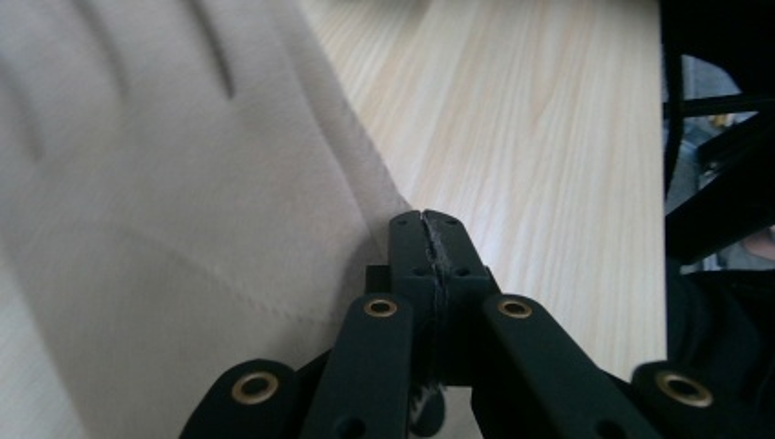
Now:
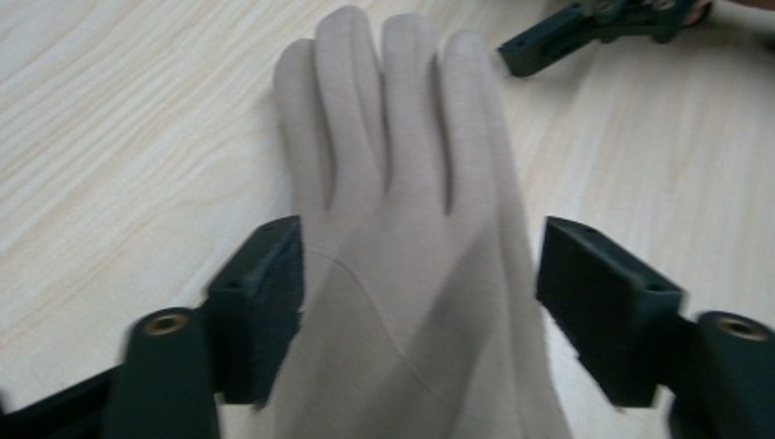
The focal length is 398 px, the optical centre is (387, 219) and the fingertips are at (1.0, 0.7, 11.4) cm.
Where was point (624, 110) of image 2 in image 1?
[480, 39]
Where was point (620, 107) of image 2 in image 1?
[476, 35]
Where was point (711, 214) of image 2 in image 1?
[575, 158]
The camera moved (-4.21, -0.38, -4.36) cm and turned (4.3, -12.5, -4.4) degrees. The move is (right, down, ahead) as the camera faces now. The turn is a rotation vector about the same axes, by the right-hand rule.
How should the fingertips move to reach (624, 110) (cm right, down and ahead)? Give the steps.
In image 1: (480, 39)
Lens distortion: small
Without the rotation = (480, 39) rotated by (-4.3, 12.5, 4.4) degrees = (587, 72)
Parallax in y = 72 − 110 = -38 px
Pixels from centre = 72 − 219 = -147 px
Depth = (focal length × move down − pixels from centre × move ahead) ÷ parallax = (398 × (-0.38) − (-147) × (-4.36)) ÷ (-38) = (-151.24 − 640.92) ÷ (-38) = -792.16 ÷ (-38) = 20.8 cm
Right of the camera ≈ 12.5 cm
Down from the camera ≈ -5.8 cm
From the fingertips = (right, down, depth) − fingertips = (12.5, -5.8, 20.8) − (1.0, 0.7, 11.4) = (11.5, -6.5, 9.4) cm
Between the fingers? no
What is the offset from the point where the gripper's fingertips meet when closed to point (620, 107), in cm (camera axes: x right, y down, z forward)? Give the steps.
In image 1: (476, 35)
Lens distortion: small
Without the rotation = (476, 35) rotated by (-4.3, 12.5, 4.4) degrees = (583, 68)
Parallax in y = 68 − 107 = -39 px
Pixels from centre = 68 − 219 = -151 px
Depth = (focal length × move down − pixels from centre × move ahead) ÷ parallax = (398 × (-0.38) − (-151) × (-4.36)) ÷ (-39) = (-151.24 − 658.36) ÷ (-39) = -809.6 ÷ (-39) = 20.8 cm
Right of the camera = (x − centre x) × depth ÷ focal length = (620 − 387) × 20.8 ÷ 398 = 12.2 cm
Down from the camera = (y − centre y) × depth ÷ focal length = (107 − 219) × 20.8 ÷ 398 = -5.9 cm
From the fingertips = (right, down, depth) − fingertips = (12.2, -5.9, 20.8) − (1.0, 0.7, 11.4) = (11.2, -6.6, 9.4) cm
Between the fingers? no
